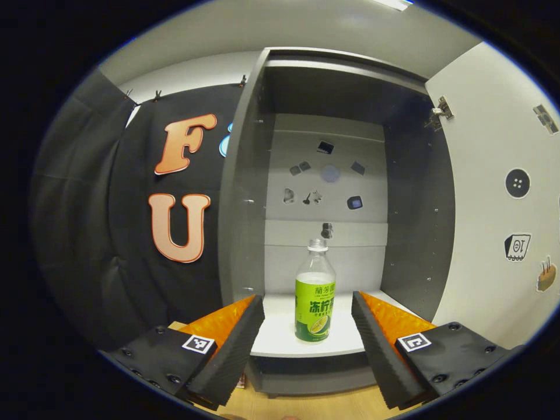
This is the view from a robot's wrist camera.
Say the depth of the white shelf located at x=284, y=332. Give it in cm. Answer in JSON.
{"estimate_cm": 28.9}

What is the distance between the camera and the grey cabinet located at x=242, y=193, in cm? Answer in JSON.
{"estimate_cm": 26.0}

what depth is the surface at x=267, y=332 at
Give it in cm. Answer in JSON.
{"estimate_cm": 28.9}

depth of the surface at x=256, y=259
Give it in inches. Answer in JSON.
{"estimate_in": 15.1}

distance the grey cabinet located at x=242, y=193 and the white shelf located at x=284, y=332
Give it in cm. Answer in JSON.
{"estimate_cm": 29.9}

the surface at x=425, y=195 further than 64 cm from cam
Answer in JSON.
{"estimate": false}

